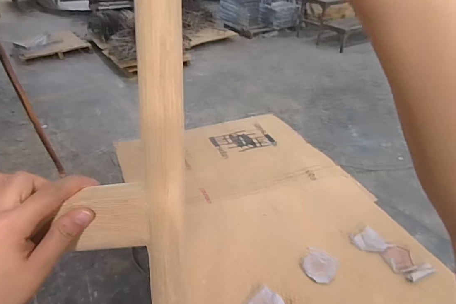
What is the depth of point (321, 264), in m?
1.164
